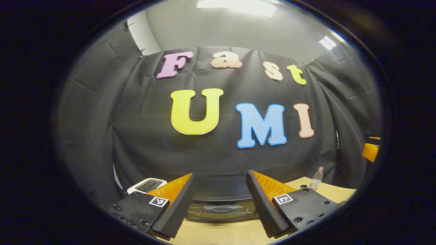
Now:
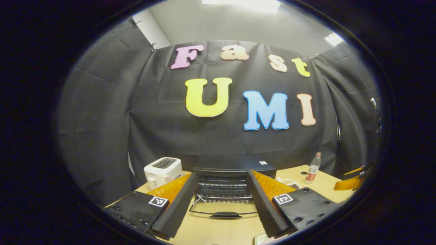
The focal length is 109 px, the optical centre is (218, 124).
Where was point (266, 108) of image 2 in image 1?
[261, 122]
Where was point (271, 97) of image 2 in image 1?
[266, 109]
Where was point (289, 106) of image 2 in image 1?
[286, 118]
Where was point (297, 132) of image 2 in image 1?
[295, 146]
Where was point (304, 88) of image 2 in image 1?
[300, 97]
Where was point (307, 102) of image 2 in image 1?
[304, 112]
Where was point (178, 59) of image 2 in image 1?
[166, 67]
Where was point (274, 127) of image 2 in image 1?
[270, 142]
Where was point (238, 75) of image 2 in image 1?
[230, 84]
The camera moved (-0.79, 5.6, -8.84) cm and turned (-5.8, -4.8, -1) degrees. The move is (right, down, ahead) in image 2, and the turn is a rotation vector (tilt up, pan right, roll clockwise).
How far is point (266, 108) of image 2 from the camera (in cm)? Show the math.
Same point in image 1: (261, 122)
Lens distortion: too large to triangulate
Estimated depth ~ 73.6 cm
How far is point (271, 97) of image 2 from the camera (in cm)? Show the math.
Same point in image 1: (266, 109)
Lens distortion: too large to triangulate
Estimated depth ~ 74.6 cm
